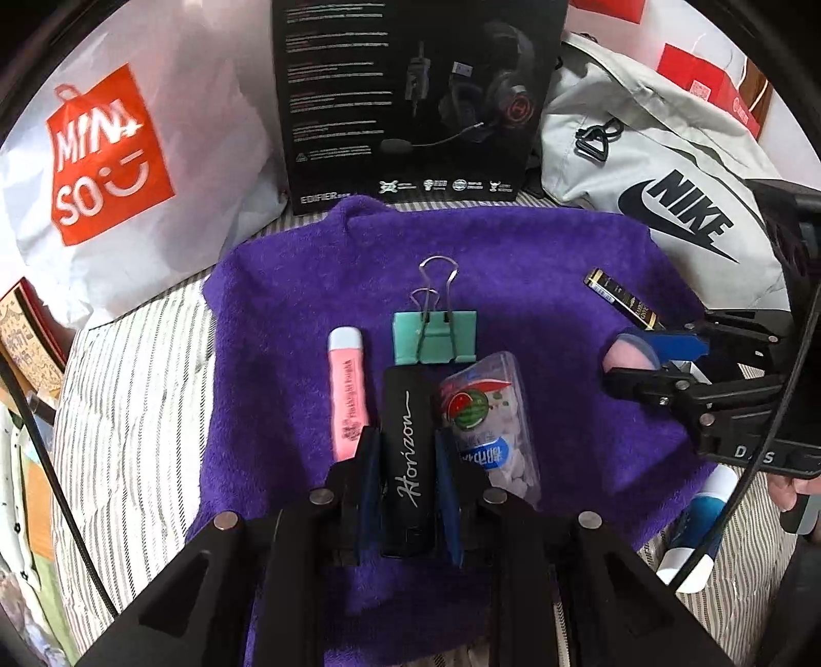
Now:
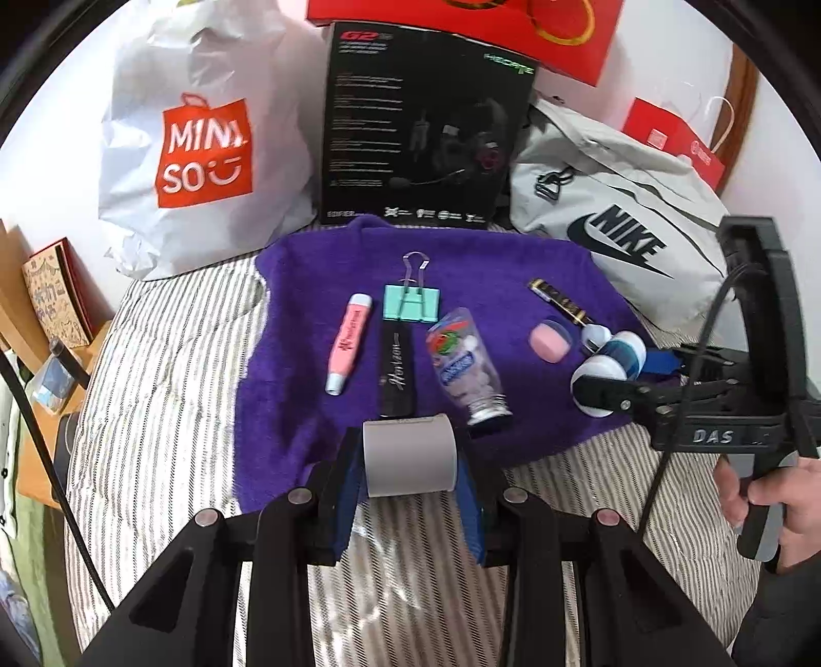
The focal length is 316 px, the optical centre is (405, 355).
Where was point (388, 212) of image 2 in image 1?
[384, 187]
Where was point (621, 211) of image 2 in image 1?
[684, 178]
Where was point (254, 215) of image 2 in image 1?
[190, 223]
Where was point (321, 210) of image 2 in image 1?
[292, 195]
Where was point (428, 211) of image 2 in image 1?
[438, 181]
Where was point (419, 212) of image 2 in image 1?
[427, 183]
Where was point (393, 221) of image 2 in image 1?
[392, 199]
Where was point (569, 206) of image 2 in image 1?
[620, 169]
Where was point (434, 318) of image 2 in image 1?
[472, 356]
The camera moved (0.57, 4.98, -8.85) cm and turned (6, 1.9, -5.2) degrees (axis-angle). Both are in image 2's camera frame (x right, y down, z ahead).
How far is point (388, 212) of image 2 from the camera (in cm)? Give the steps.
Match in image 1: (384, 187)
Lens distortion: too large to triangulate
Depth ≈ 33.4 cm
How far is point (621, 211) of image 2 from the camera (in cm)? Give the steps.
Match in image 1: (684, 178)
Lens distortion: too large to triangulate
Depth ≈ 27.6 cm
